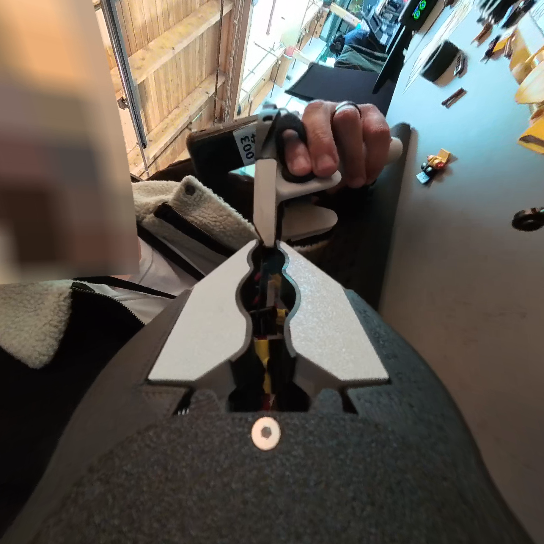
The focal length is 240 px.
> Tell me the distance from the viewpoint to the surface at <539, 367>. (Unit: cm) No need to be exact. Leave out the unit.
9
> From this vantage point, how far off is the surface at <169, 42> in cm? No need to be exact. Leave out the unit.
334
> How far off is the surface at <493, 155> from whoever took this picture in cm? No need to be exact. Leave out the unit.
17
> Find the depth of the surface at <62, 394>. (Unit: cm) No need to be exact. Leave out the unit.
24
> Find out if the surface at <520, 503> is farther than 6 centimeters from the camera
Yes.
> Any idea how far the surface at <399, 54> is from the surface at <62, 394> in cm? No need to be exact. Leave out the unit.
113
